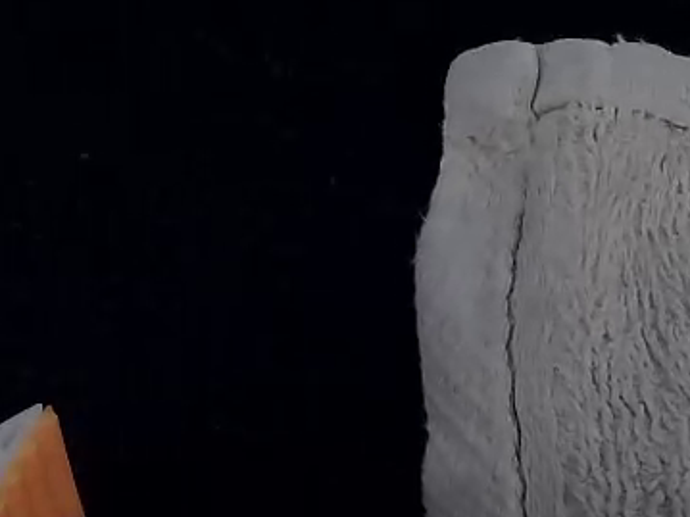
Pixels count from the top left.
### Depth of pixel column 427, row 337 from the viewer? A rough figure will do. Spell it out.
Twelve centimetres

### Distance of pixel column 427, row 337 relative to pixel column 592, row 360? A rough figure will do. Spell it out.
Two centimetres

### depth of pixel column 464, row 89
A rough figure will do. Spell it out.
Thirteen centimetres

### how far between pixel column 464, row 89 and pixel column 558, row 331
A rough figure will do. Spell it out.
Three centimetres

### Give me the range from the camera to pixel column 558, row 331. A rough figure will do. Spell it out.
Twelve centimetres

